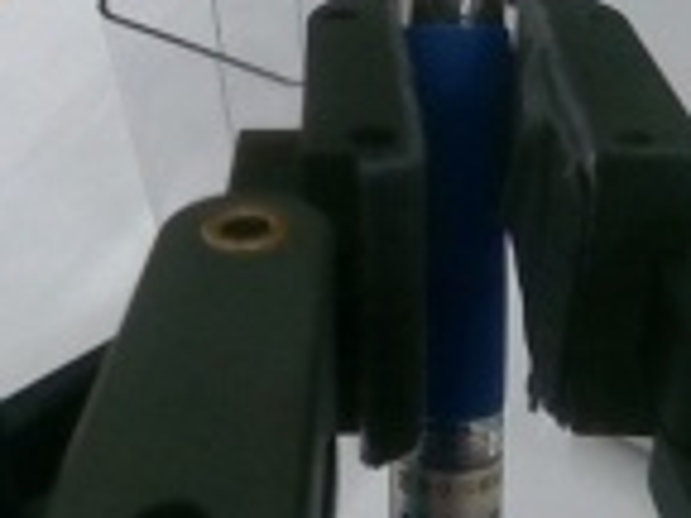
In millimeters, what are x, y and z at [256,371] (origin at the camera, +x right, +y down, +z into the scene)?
(-5, 7, 66)

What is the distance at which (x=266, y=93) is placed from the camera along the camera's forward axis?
0.735 ft

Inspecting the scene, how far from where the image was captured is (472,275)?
10.5 centimetres

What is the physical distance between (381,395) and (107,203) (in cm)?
26.0

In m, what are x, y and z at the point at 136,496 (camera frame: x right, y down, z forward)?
(-0.011, 0.013, 0.057)

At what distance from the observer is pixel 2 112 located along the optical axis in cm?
36.4

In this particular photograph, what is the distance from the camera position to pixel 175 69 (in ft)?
0.773

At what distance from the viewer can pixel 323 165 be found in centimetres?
8.5

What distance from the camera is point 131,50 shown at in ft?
0.783

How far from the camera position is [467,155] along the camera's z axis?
0.102 m

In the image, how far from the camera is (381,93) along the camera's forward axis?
9.2cm

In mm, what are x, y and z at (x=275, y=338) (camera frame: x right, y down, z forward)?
(-4, 5, 69)

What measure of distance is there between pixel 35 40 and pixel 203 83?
0.181 m

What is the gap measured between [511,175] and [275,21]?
198mm

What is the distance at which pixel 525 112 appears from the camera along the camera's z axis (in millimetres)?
98
